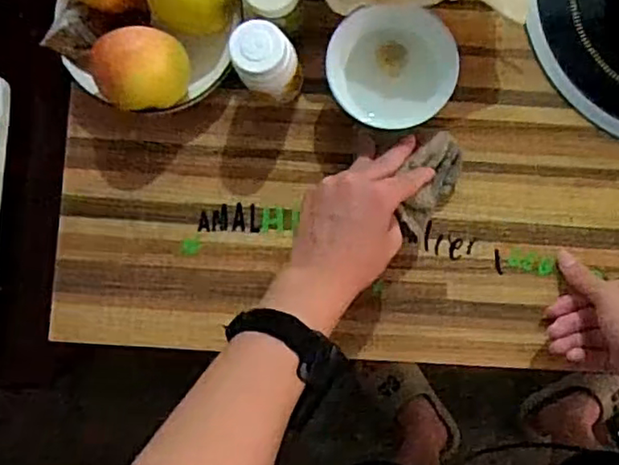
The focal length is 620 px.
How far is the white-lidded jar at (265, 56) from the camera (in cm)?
55.1
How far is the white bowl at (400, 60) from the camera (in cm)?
57.9
